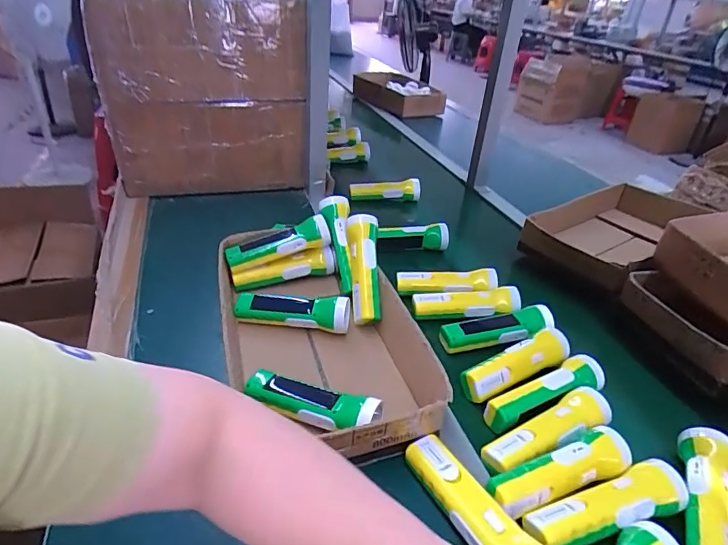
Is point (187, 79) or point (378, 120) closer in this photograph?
point (187, 79)

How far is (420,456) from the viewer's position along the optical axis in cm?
48.8

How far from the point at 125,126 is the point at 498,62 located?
3.187 feet

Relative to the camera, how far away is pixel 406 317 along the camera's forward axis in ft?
2.03

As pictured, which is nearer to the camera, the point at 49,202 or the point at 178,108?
the point at 178,108

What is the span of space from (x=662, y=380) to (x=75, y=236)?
199.3 cm

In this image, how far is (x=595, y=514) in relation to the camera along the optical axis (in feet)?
1.46

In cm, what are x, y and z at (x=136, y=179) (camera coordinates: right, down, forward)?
(-50.4, -20.6, 102.9)

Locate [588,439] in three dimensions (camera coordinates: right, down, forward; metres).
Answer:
(0.247, 0.185, 0.512)

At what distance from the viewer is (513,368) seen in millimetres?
623

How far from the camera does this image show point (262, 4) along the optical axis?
3.204 ft

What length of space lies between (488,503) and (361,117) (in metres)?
1.94

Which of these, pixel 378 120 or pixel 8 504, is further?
pixel 378 120

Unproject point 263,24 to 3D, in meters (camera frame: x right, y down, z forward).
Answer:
(-0.217, -0.533, 0.998)

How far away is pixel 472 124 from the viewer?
2069 millimetres

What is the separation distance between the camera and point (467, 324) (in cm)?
69.8

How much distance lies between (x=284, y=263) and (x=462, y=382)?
1.119 feet

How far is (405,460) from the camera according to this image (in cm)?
49.6

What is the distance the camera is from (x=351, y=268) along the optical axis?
728 mm

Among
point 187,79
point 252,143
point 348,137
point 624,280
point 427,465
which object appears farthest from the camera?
point 348,137

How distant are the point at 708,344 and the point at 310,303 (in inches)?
21.64

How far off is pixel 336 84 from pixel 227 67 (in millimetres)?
1457

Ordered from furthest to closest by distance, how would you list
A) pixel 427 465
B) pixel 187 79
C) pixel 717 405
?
pixel 187 79, pixel 717 405, pixel 427 465
